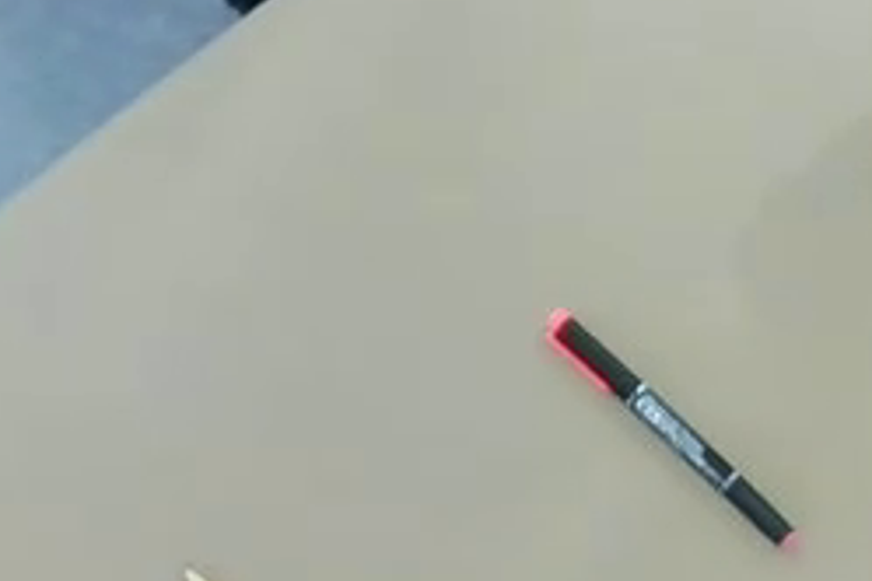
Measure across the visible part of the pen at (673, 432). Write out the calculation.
Real size ~ 13.6 cm
Edges: (552, 321), (794, 544)
Size in pixels = sqrt((794 - 552)**2 + (544 - 321)**2) = 329 px
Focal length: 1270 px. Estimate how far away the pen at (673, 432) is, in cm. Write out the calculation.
Distance from the camera = focal length * real size / size in pixels = 1270 * 13.6 / 329 = 52.5 cm
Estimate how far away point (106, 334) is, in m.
0.551
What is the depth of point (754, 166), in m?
0.554
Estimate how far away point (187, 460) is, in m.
0.528
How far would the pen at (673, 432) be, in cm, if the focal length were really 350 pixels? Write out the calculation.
Distance from the camera = focal length * real size / size in pixels = 350 * 13.6 / 329 = 14.5 cm
